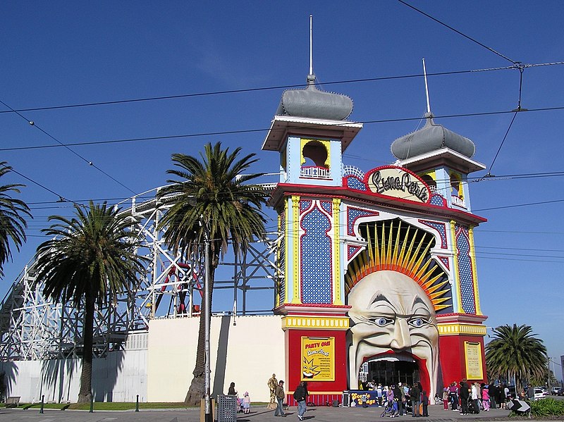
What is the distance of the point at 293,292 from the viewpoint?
109 feet

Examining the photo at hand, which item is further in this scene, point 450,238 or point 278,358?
point 450,238

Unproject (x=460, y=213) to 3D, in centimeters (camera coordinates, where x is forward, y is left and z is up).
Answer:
(4078, -1261, -15)

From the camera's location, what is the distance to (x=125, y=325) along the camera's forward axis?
142 ft

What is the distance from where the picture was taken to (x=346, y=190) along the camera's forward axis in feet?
116

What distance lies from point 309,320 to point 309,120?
39.7 ft

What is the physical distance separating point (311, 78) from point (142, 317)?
66.1 ft

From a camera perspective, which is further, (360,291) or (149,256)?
(149,256)

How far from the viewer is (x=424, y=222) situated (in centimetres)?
3972

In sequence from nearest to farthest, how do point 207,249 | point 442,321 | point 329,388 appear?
point 207,249
point 329,388
point 442,321

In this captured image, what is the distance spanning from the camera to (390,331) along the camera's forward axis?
35.9 meters

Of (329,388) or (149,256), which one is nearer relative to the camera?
(329,388)

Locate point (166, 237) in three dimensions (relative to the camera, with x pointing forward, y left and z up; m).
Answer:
(33.38, 6.72, -1.55)

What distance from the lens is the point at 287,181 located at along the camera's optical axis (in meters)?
35.1

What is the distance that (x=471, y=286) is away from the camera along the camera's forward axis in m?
40.8

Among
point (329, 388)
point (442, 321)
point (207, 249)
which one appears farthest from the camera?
point (442, 321)

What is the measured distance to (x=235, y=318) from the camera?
3431 centimetres

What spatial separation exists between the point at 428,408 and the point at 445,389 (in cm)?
194

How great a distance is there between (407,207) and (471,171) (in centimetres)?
867

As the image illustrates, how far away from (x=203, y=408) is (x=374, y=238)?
20.2 metres

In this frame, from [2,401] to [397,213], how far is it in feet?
103

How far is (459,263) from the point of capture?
1586 inches

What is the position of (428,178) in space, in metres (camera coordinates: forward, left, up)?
(43.28, -11.05, 2.44)
